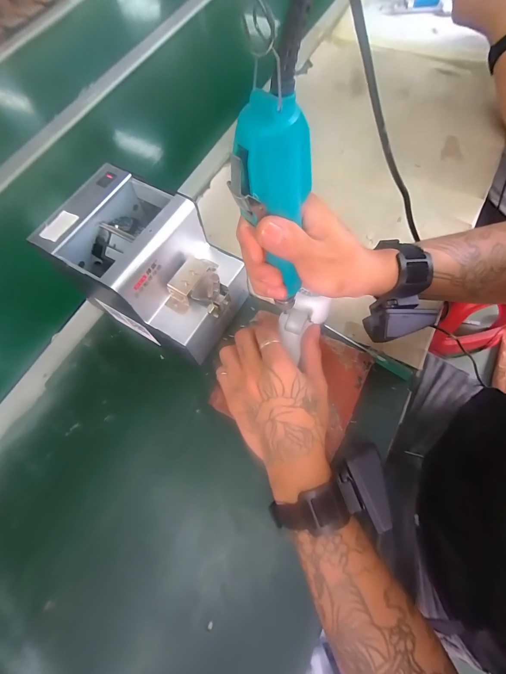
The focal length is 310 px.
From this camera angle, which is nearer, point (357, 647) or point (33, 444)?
point (357, 647)

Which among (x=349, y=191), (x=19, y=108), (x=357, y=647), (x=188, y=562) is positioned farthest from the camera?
(x=19, y=108)

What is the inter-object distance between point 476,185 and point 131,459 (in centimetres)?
61.9

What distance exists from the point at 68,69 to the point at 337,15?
63.02 inches

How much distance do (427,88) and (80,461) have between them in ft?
2.68

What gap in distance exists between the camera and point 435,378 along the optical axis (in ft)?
1.67

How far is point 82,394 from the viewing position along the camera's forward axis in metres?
0.39

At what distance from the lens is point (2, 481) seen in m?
0.35

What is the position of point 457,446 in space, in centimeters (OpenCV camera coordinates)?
(27.7, 14.9, 41.6)

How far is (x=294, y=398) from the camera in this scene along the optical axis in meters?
0.28

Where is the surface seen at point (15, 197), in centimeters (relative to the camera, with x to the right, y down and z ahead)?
(-85.6, -50.3, 111.2)

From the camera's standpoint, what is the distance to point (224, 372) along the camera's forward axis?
31.8 cm

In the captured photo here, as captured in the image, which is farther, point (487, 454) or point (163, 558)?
point (487, 454)

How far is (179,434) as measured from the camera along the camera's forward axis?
363 millimetres

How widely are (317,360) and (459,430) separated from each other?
27.5 cm

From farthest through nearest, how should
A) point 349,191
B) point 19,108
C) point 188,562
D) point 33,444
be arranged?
point 19,108
point 349,191
point 33,444
point 188,562

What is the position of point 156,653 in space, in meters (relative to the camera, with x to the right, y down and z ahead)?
(-0.088, 0.291, 0.283)

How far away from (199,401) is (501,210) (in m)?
0.69

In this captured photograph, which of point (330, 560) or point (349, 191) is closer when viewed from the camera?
point (330, 560)

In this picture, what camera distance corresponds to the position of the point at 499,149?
0.49 m

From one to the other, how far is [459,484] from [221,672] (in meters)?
0.33

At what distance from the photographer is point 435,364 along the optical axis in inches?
20.60

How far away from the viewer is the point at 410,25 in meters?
0.64
